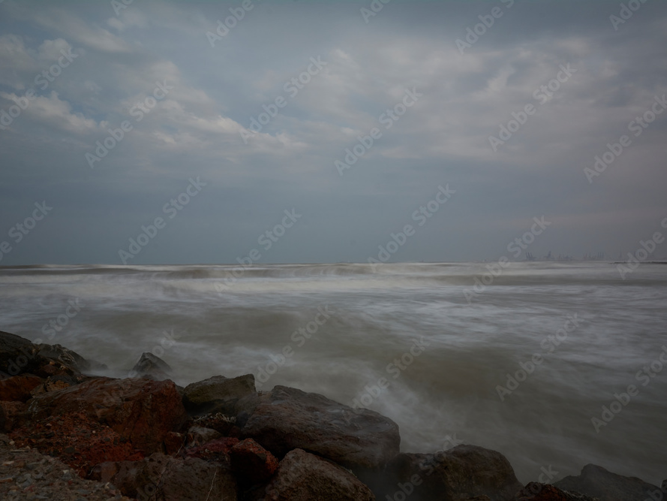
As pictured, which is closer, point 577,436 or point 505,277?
point 577,436

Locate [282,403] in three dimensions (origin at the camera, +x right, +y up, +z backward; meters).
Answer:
(-0.53, -1.59, -3.96)

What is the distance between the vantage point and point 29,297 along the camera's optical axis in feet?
51.6

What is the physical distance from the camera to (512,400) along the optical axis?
6.03 m

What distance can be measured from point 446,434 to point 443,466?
1.79m

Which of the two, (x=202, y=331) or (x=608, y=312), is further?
(x=608, y=312)

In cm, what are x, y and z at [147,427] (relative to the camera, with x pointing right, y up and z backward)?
(-196, -187, -401)

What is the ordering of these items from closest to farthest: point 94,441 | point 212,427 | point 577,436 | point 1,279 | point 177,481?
point 177,481, point 94,441, point 212,427, point 577,436, point 1,279

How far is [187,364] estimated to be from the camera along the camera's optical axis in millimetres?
7671

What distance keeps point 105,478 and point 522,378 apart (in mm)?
6362

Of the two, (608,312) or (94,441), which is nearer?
(94,441)

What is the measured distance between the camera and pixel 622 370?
7098 millimetres

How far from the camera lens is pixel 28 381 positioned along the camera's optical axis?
15.6 ft

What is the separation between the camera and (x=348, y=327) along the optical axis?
33.4 feet

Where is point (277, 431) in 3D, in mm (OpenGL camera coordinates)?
(-512, -1666, -3513)

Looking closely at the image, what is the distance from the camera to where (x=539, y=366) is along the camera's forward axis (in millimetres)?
7267

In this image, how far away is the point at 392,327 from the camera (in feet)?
33.3

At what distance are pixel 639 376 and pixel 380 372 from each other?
450 cm

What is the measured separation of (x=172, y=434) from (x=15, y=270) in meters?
49.8

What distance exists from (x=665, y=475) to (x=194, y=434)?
5.21 m

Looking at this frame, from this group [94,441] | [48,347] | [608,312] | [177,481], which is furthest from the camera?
[608,312]

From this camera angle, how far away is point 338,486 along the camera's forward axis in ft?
9.69

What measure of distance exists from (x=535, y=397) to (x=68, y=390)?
21.2 ft
